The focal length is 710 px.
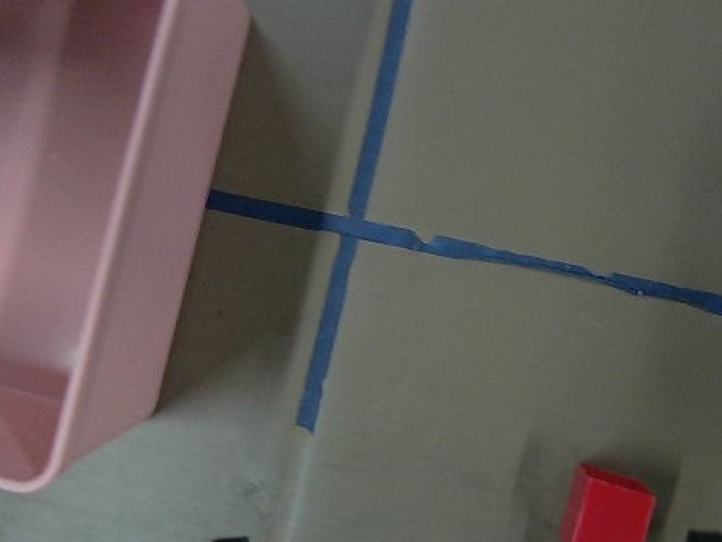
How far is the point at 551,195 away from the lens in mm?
348

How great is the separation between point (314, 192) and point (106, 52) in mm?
131

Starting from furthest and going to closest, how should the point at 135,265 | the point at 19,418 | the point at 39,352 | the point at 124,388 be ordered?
1. the point at 39,352
2. the point at 19,418
3. the point at 124,388
4. the point at 135,265

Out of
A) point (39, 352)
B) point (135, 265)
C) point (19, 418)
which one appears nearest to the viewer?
point (135, 265)

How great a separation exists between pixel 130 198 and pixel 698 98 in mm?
266

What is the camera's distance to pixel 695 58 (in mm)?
343

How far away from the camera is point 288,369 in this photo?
0.361m

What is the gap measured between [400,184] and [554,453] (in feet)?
0.505

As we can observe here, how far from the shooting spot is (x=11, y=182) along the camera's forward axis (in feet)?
1.254

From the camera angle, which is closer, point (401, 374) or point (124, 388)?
point (124, 388)

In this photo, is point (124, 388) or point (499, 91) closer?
point (124, 388)

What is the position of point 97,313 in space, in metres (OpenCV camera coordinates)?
(-0.095, 0.015, 0.265)

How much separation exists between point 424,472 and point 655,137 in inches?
7.91

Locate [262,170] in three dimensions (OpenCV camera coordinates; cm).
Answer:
(-5.0, -5.1, 36.7)

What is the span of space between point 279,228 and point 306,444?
0.110 metres

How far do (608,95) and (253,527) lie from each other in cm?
27.9

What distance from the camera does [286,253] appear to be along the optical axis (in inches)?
14.32

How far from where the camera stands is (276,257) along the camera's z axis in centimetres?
36.4

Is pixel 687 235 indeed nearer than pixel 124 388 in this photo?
No

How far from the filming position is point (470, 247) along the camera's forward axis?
1.154 feet

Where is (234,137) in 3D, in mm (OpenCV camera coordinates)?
(-64, -68, 370)

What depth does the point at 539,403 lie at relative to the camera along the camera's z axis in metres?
0.344

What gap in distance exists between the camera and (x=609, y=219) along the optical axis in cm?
34.4
